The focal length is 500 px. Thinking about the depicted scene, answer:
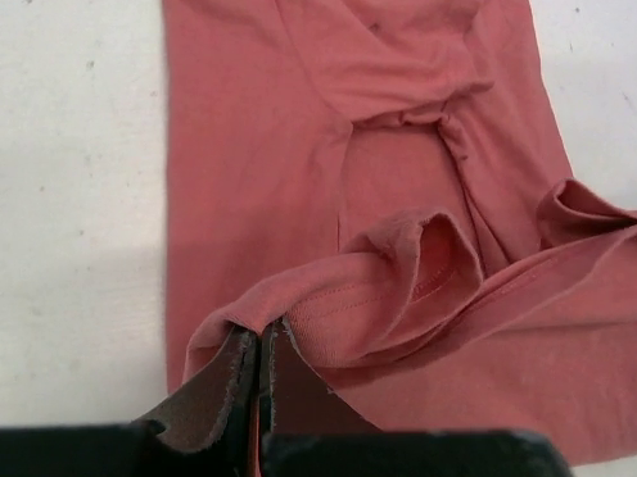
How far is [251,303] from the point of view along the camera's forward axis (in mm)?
135

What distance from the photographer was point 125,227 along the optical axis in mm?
237

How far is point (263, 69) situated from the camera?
0.282 m

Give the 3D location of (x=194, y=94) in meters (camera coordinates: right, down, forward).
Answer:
(-0.067, -0.077, 0.266)

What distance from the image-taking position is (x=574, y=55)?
1.297 feet

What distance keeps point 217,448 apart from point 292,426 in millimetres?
15

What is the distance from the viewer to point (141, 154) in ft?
0.820

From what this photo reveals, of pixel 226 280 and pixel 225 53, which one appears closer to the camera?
pixel 226 280

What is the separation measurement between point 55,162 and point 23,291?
0.064 m

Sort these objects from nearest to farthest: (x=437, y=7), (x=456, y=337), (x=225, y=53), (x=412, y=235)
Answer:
1. (x=412, y=235)
2. (x=456, y=337)
3. (x=225, y=53)
4. (x=437, y=7)

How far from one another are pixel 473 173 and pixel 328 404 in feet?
0.834

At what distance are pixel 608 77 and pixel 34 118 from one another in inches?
16.07

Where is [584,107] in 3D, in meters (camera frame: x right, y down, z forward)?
(0.199, -0.099, 0.383)

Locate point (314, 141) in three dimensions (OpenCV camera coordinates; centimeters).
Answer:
(-0.3, -5.4, 27.8)

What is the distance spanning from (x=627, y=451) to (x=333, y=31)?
29.7cm

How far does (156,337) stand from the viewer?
0.229 meters

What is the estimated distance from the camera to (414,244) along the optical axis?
15.5cm

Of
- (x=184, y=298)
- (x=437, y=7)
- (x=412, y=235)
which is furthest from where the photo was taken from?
(x=437, y=7)

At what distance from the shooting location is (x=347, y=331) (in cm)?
15.2

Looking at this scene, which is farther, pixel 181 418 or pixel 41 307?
pixel 41 307

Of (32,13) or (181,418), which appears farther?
(32,13)

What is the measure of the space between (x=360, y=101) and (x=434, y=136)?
0.189 ft

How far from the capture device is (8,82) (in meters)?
0.235
